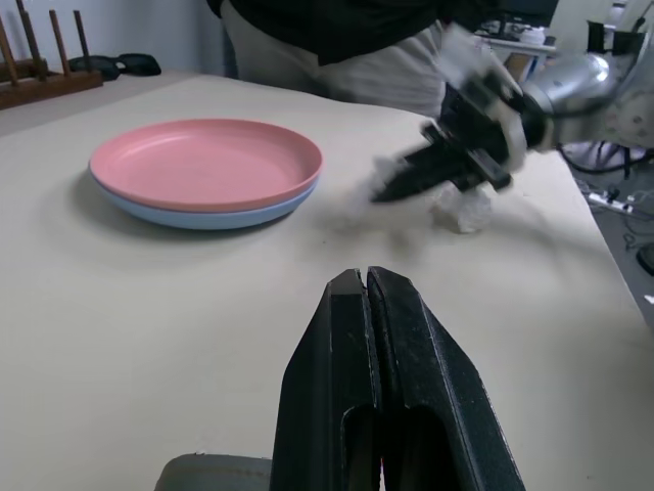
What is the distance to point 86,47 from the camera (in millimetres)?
618

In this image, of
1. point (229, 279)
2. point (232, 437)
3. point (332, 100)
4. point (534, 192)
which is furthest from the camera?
point (332, 100)

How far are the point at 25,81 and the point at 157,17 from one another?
0.393m

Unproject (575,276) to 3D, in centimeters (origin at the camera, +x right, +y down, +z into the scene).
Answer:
(19.6, 2.4, 31.7)

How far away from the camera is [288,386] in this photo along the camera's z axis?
0.064 m

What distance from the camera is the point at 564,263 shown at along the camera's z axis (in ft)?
1.083

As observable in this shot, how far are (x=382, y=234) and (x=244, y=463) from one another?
232 millimetres

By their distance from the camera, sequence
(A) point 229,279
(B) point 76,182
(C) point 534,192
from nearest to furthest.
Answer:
(A) point 229,279 < (B) point 76,182 < (C) point 534,192

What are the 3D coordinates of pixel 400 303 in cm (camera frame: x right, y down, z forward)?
(1.4, 1.1, 7.6)

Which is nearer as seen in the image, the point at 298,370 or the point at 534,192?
the point at 298,370

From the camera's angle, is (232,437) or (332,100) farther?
(332,100)

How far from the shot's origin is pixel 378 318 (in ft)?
0.242

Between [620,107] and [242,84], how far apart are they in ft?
2.046

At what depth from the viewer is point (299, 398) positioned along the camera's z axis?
61 millimetres

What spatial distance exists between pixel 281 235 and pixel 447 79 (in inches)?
6.32

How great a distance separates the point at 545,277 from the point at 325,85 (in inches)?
23.29

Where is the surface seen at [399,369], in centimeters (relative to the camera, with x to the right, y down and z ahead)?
(1.1, 1.9, 6.2)

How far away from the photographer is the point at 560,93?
30.5cm

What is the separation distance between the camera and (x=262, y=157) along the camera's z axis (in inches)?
15.96

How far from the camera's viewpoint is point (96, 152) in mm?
331

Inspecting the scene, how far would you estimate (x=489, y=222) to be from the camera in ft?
1.225

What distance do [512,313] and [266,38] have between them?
689 millimetres
